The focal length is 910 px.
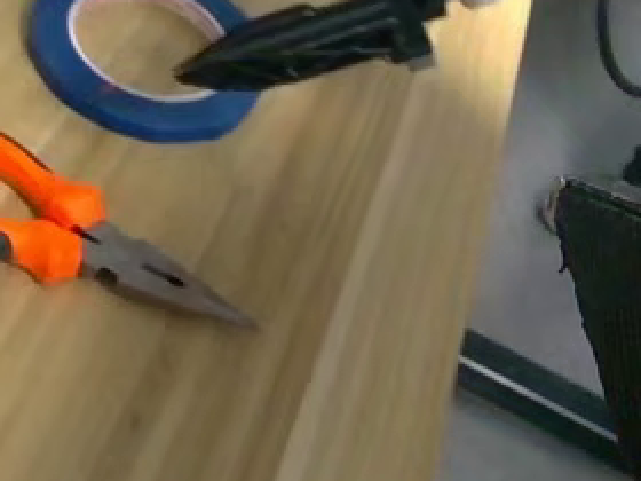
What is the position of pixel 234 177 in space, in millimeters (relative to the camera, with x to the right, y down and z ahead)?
(-36, -26, 372)

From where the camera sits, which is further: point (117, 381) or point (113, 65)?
point (113, 65)

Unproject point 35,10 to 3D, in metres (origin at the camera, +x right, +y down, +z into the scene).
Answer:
(-0.127, -0.103, 0.383)

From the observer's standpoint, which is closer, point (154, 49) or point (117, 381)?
point (117, 381)

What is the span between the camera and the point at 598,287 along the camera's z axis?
10.2cm

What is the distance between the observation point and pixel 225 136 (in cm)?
38.5

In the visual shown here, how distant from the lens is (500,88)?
1.502 feet

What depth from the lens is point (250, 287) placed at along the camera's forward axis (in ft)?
1.123

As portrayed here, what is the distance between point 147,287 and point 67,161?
0.224ft

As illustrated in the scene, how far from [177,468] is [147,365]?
3.7 centimetres

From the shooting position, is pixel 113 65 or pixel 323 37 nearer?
pixel 323 37

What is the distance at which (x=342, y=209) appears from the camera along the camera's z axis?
376mm

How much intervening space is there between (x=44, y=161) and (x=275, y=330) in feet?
0.367

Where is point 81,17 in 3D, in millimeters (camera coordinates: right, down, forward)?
(-110, -103, 398)

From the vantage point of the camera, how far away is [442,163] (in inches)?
16.03

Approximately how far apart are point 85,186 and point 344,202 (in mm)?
108

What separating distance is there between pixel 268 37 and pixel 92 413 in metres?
0.145

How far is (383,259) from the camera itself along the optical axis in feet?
1.195

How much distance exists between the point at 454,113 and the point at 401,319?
128 mm

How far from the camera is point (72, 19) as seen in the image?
0.387 meters

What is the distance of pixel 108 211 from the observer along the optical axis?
34.2 cm
